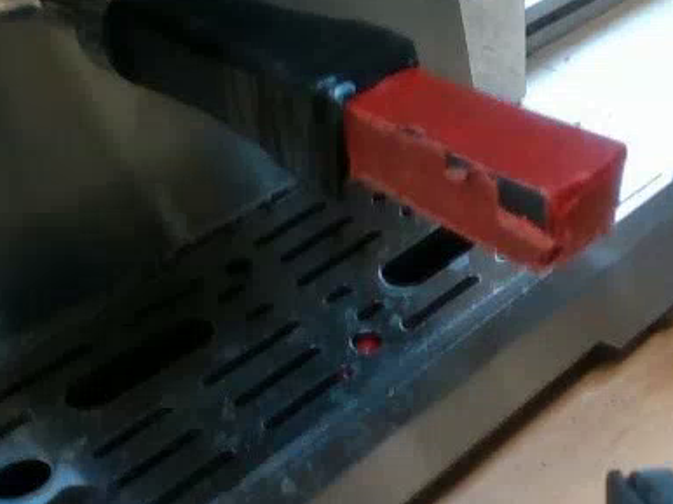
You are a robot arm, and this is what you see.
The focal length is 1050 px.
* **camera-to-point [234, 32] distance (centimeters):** 21
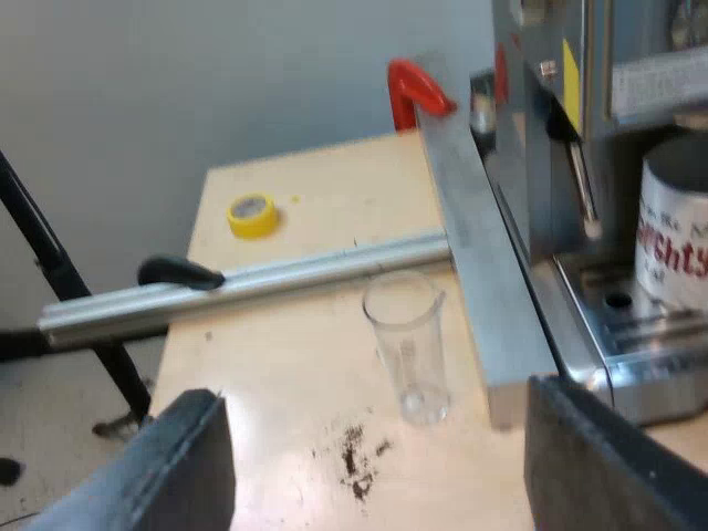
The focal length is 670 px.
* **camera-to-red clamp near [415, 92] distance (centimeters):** 80
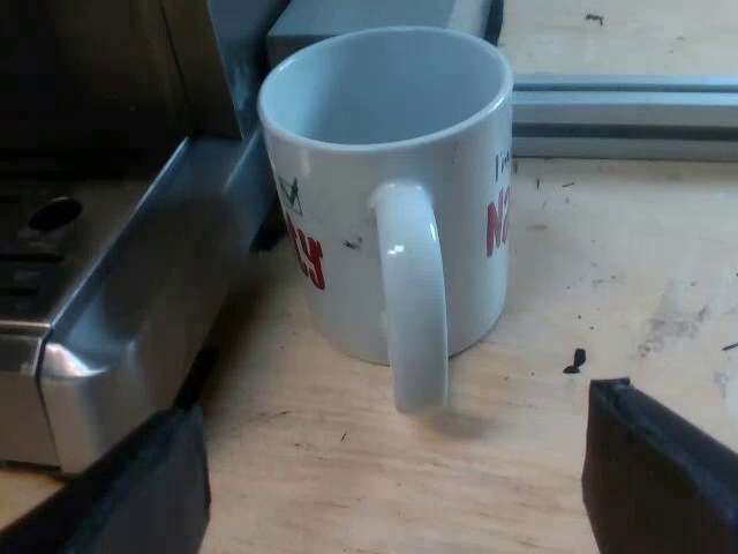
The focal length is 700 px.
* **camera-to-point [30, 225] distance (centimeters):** 25
